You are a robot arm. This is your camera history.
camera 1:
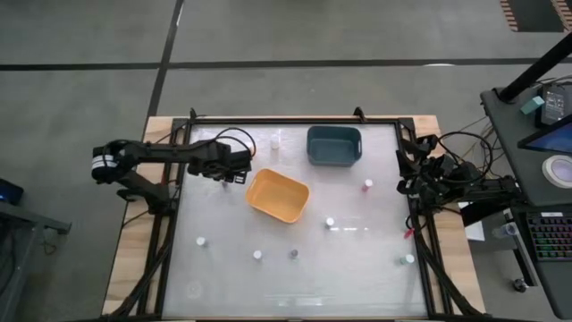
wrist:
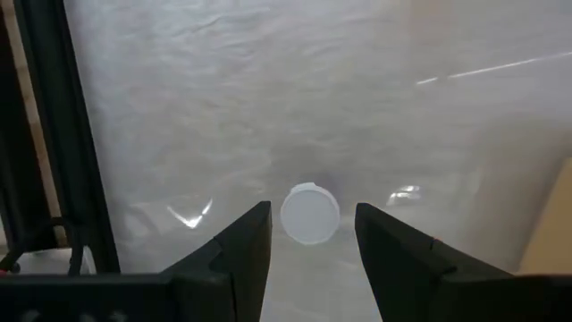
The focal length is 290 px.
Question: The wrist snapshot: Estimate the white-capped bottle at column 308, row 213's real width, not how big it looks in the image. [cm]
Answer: 2.8 centimeters

